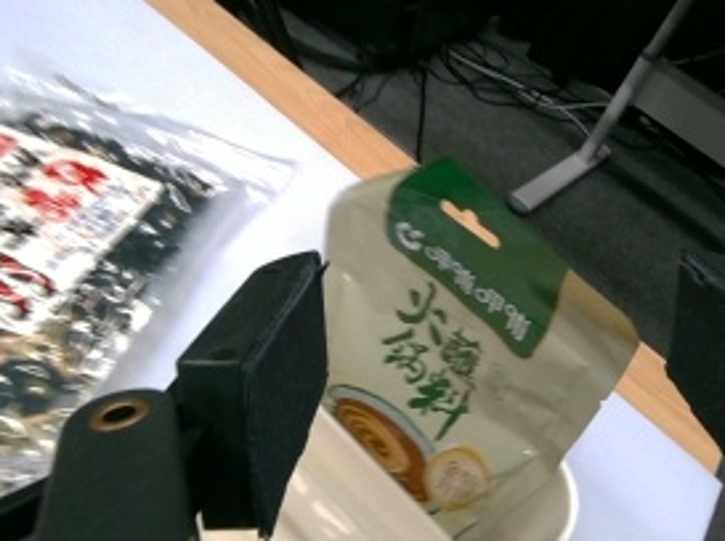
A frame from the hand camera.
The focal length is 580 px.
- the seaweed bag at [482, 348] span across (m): 0.12
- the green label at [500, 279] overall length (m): 0.07
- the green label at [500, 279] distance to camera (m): 0.19
